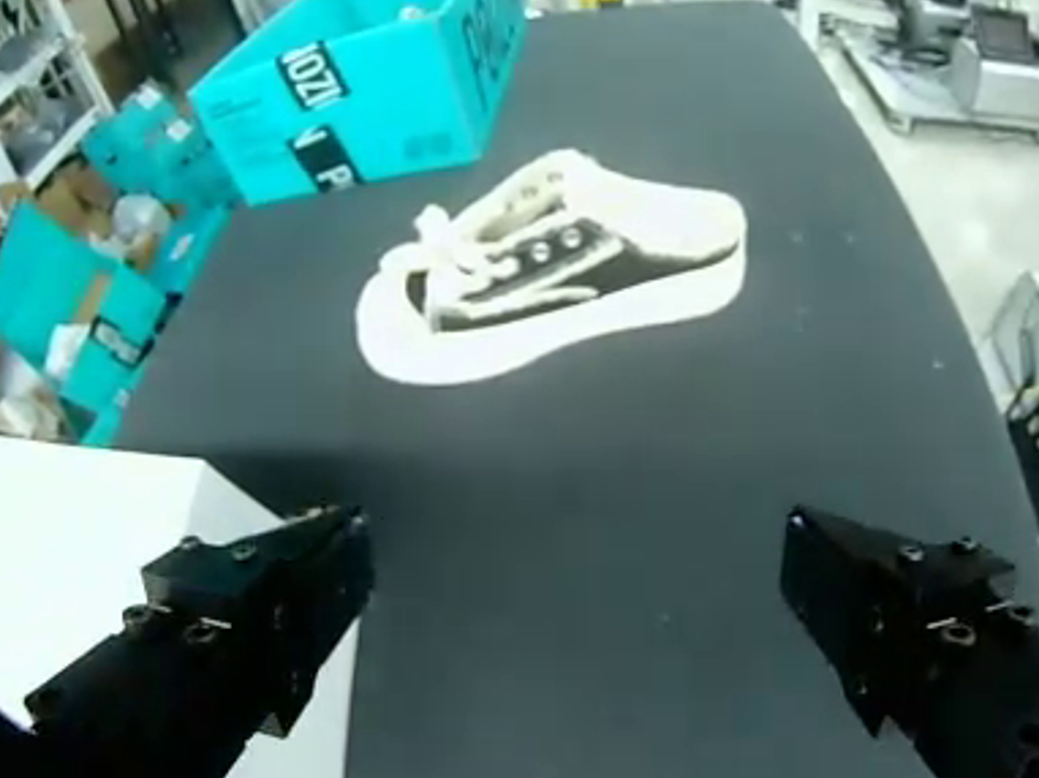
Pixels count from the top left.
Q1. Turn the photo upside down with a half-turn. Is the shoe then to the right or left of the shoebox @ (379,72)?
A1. left

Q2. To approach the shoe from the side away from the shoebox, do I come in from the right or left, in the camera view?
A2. right

